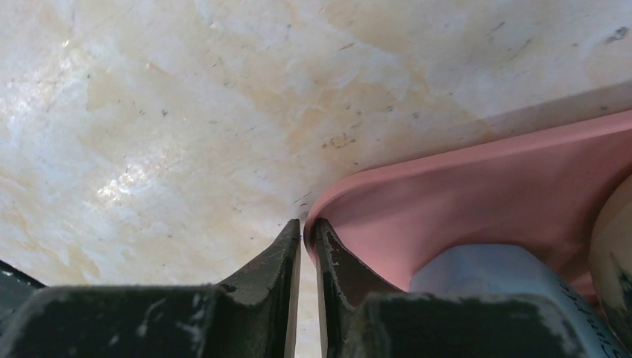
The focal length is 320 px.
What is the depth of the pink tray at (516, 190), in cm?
13.6
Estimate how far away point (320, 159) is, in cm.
13.2
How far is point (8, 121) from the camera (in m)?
0.13
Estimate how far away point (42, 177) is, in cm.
14.5
